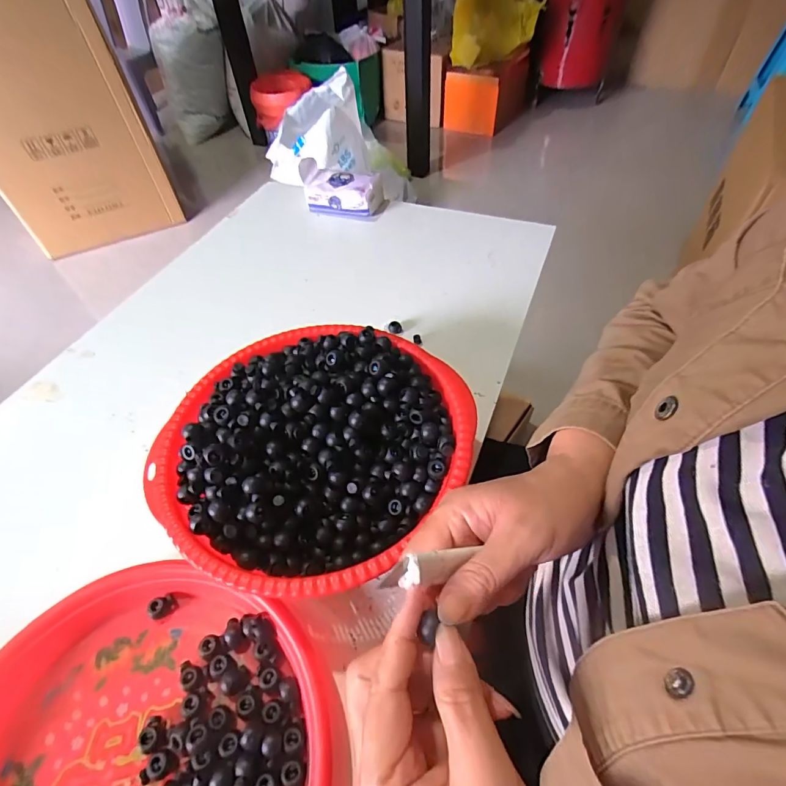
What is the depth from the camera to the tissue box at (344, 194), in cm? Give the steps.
Edges: (304, 191), (385, 197)
Physical span across the view ~ 13.1 cm
Apparent span = sqrt((385 - 304)**2 + (197 - 191)**2) = 81 px
Focal length ~ 430 px
Distance = focal length * physical span / apparent span = 430 * 13.1 / 81 = 69.5 cm
